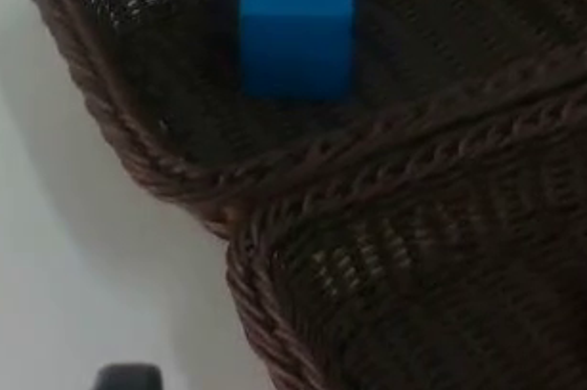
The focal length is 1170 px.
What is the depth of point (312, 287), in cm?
44.8
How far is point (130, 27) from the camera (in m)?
0.577
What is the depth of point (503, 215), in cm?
47.4
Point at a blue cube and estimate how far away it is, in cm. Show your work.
Position in the image: (295, 4)
Endpoints: (239, 21), (352, 21)
Apparent size = 352 - 239 = 113 px
Physical size ≈ 4.8 cm
Distance = focal length * physical size / apparent size = 1170 * 4.8 / 113 = 49.7 cm
